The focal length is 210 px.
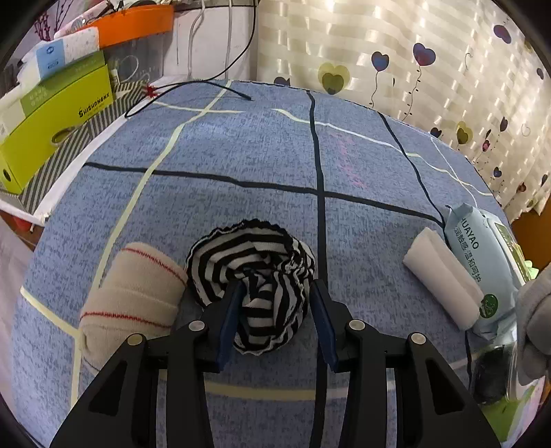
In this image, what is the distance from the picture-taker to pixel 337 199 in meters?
0.19

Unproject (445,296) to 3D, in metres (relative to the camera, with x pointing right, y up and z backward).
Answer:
(0.148, -0.056, -0.131)

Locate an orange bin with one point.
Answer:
[137,23]

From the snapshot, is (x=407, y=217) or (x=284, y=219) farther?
(x=407, y=217)

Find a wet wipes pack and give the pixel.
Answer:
(479,255)

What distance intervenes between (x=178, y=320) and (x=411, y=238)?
0.679ft

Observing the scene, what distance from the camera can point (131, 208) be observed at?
149mm

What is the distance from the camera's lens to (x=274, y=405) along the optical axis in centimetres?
9.1

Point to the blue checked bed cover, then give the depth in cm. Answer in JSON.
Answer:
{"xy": [241, 154], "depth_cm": 20.3}

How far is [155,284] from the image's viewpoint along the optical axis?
8.9 cm

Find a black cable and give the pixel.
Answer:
(206, 81)

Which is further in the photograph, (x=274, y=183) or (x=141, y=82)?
(x=141, y=82)

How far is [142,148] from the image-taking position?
19.2 centimetres

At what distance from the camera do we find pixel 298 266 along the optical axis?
0.12m

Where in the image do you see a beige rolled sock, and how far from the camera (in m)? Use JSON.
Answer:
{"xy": [134, 296], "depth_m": 0.080}

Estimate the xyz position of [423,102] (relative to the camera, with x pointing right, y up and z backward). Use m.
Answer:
(0.408, 0.350, -0.390)

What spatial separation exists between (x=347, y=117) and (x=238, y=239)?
12.20 inches

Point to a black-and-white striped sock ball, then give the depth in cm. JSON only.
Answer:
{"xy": [251, 262], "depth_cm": 12.3}

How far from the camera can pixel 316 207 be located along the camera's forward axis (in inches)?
6.92

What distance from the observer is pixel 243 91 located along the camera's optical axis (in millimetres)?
316

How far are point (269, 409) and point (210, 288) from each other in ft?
0.27

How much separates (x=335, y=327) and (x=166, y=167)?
7.60 inches
